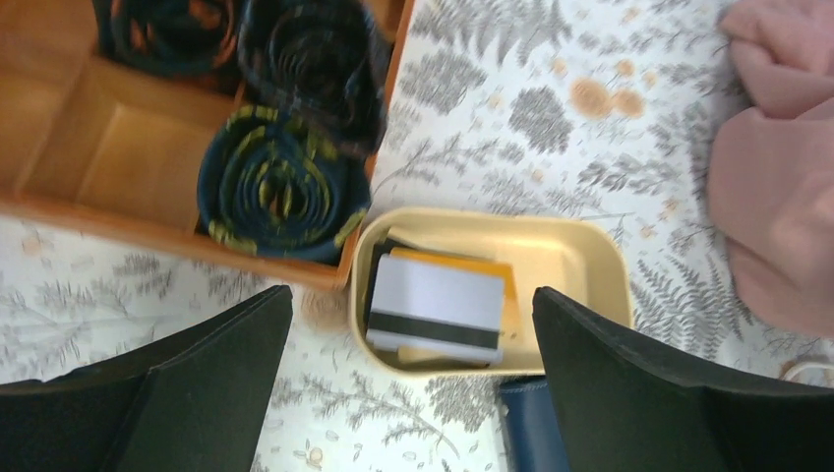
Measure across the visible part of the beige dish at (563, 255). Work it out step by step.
Real size ≈ 18.8 cm
Edges: (350, 291), (628, 291)
Size in pixels = 628 − 350 = 278 px
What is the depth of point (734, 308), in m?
0.359
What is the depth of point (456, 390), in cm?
28.5
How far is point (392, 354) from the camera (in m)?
0.270
